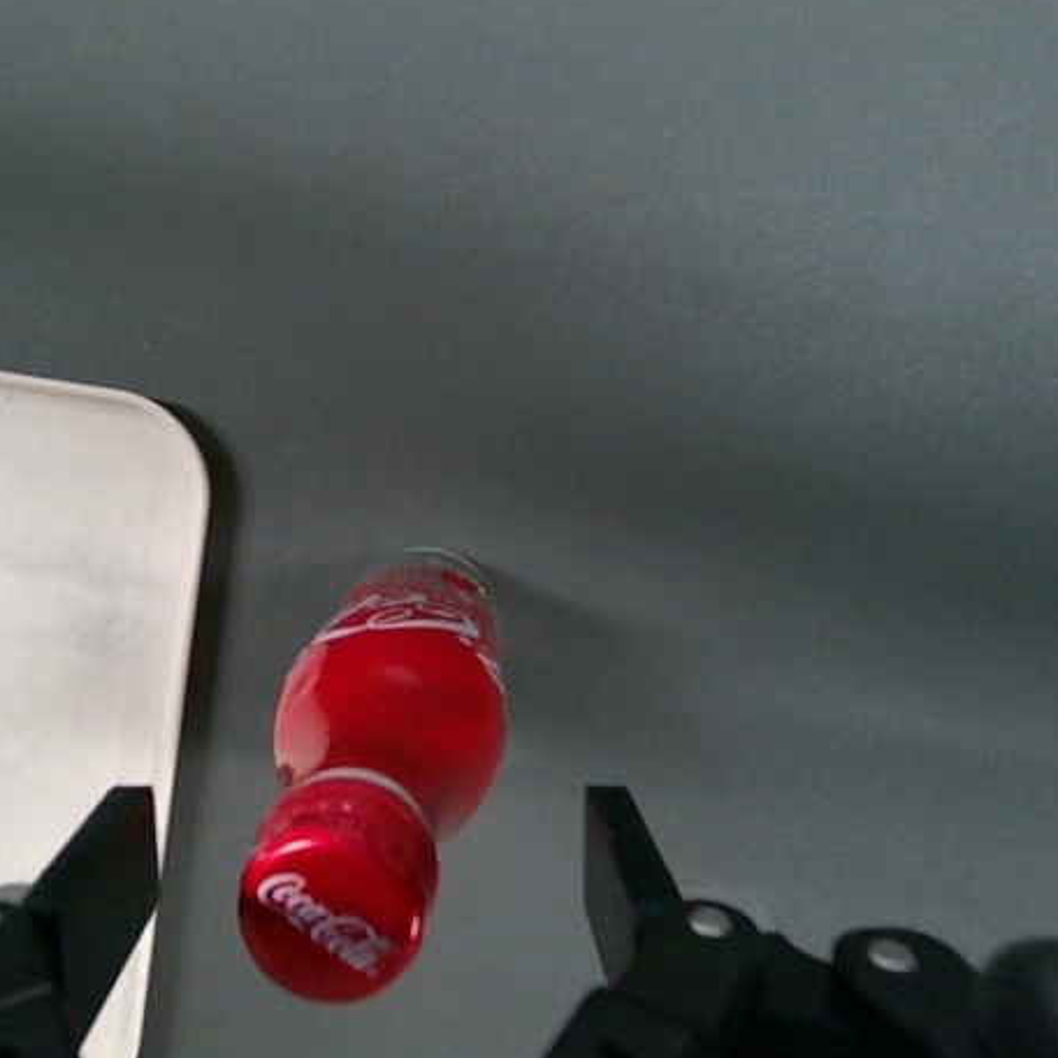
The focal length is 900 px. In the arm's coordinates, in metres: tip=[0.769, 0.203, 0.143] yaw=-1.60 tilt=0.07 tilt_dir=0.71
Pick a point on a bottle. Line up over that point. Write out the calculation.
Bottle: at (388, 752)
Spot straight below the gripper: (358, 816)
Error right in the picture ≈ 0.007 m
Error up in the picture ≈ 0.014 m
Picture right, in the arm's axes = (cos(yaw), sin(yaw)) = (cos(-1.60), sin(-1.60)) = (-0.029, -1.000)
Picture up, in the arm's axes = (-sin(yaw), cos(yaw)) = (1.000, -0.029)
Move = error right * picture right + error up * picture up = 0.007 * (-0.029, -1.000) + 0.014 * (1.000, -0.029) = (0.014, -0.007) m
Target = tip + move = (0.769, 0.203) + (0.014, -0.007) = (0.783, 0.196) m
Length of the move = sqrt(0.014^2 + (-0.007)^2) = 0.016 m
Lined up before moving (within 0.02 m)? 0.016 < 0.02, so yes
